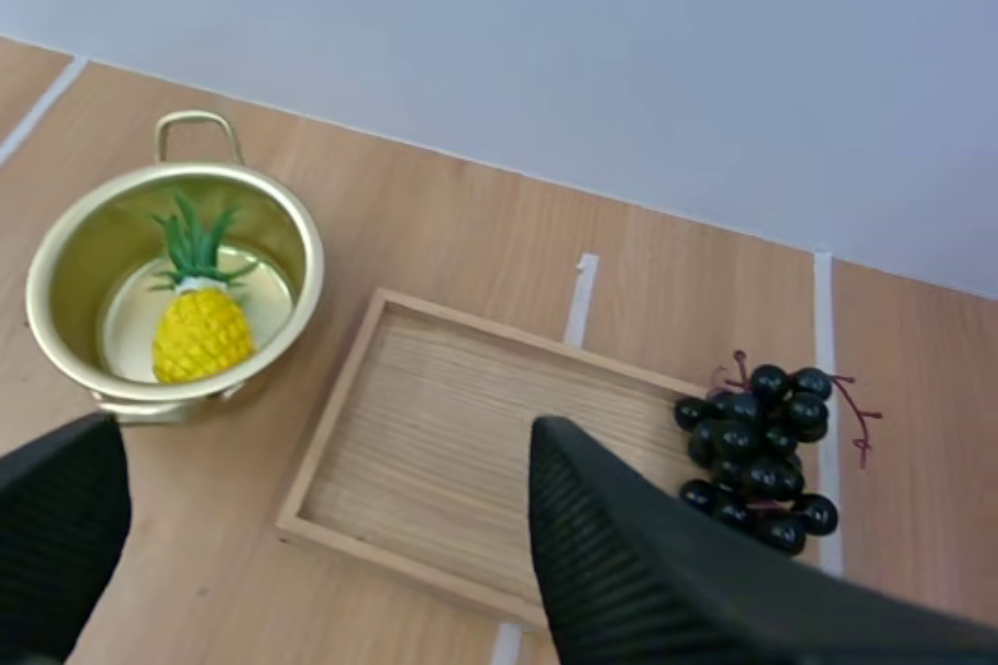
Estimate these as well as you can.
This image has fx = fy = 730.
A puck slides from the pineapple horizontally toward the left border of the image. Will it go over the image's central vertical line?
Answer:
no
Which vertical edge of the picture, right or left, is nearest to the pineapple?
Answer:
left
Suppose another picture is butted against this photo's right edge. Is the pot at (94,309) nearer that shared border than the opposite edge?
Answer:
no
